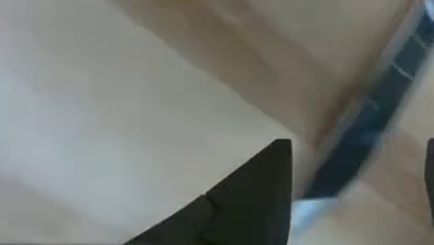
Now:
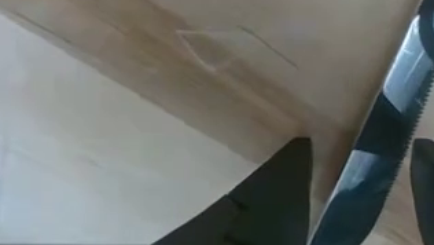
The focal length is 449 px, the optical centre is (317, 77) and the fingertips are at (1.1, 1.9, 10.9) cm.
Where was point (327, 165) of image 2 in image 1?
[324, 114]
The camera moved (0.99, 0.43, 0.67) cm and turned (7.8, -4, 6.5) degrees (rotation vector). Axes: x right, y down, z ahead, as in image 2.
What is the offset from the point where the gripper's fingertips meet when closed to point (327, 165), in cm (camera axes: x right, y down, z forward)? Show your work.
In image 1: (324, 114)
Lens distortion: small
With the camera's turn undone = (324, 114) rotated by (-7.8, 4, -6.5) degrees = (364, 174)
Parallax in x = 364 − 327 = 37 px
Pixels from centre = 364 − 317 = 47 px
Depth = (focal length × move right − pixels from centre × move ahead) ÷ parallax = (449 × 0.99 − 47 × 0.67) ÷ 37 = (444.51 − 31.49) ÷ 37 = 413.02 ÷ 37 = 11.2 cm
Right of the camera = (x − centre x) × depth ÷ focal length = (327 − 317) × 11.2 ÷ 449 = 0.2 cm
Down from the camera = (y − centre y) × depth ÷ focal length = (165 − 77) × 11.2 ÷ 449 = 2.2 cm
From the fingertips = (right, down, depth) − fingertips = (0.2, 2.2, 11.2) − (1.1, 1.9, 10.9) = (-0.9, 0.3, 0.3) cm
Would closing now pinch that exact spot? yes
